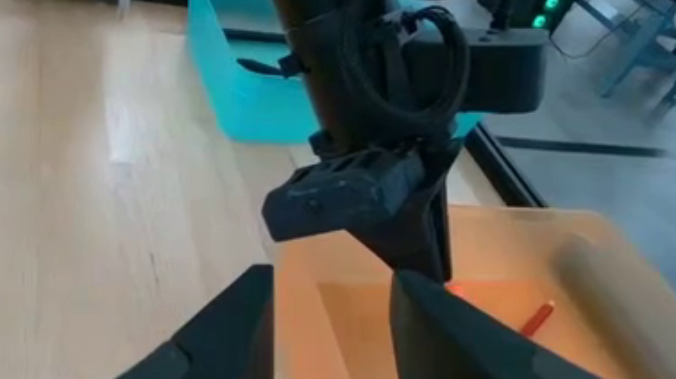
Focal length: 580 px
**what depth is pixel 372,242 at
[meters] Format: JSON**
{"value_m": 0.300}

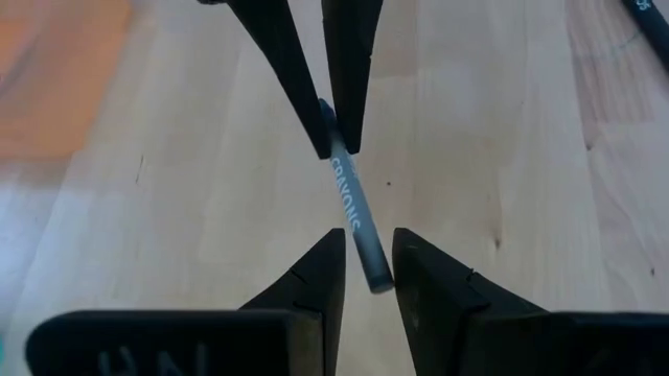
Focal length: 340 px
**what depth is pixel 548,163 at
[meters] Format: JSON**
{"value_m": 0.191}

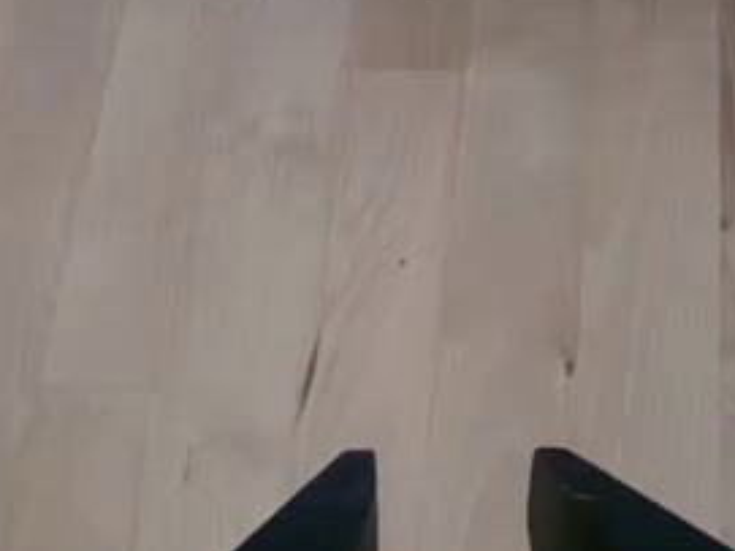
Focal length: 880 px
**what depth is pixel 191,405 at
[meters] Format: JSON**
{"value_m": 0.304}

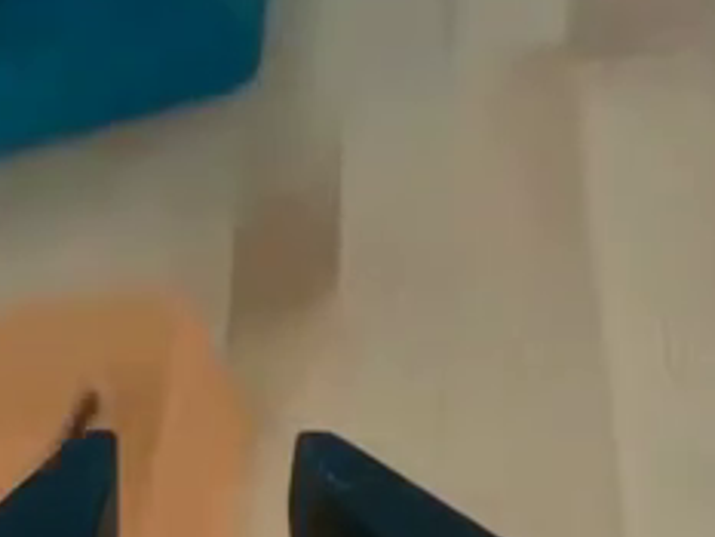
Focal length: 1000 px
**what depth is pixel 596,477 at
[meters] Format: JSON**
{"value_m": 0.335}

